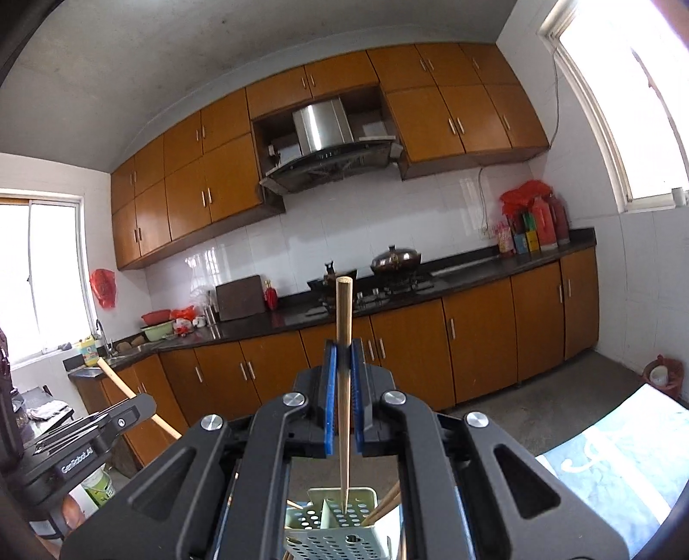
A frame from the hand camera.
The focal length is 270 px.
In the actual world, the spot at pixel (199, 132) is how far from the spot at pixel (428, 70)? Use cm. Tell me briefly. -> Looks like 173 cm.
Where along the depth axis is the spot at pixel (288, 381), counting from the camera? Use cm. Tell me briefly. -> Depth: 143 cm.
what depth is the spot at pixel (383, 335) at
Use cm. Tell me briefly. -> About 135 cm from the camera.
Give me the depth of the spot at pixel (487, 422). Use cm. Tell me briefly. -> 6 cm from the camera.
